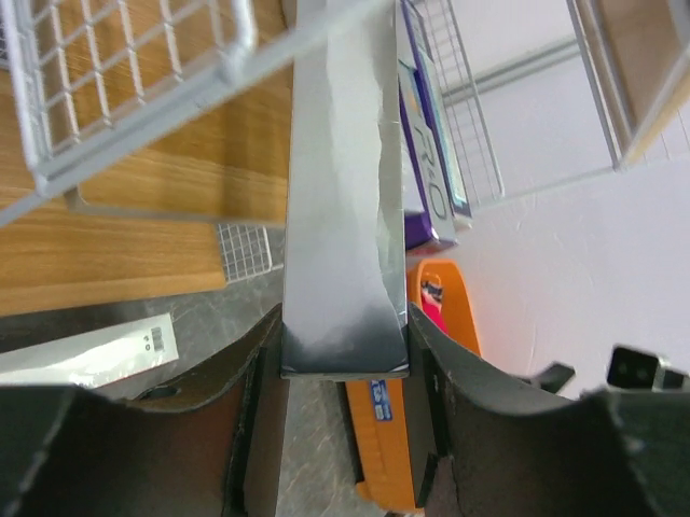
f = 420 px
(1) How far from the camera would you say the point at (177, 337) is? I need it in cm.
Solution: 42.1
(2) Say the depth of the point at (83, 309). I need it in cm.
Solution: 34.7
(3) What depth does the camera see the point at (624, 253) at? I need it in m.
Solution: 0.675
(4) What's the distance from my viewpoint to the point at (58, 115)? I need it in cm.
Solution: 11.3
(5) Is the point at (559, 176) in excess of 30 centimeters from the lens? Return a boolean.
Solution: true
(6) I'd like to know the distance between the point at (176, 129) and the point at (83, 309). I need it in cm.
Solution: 26.7
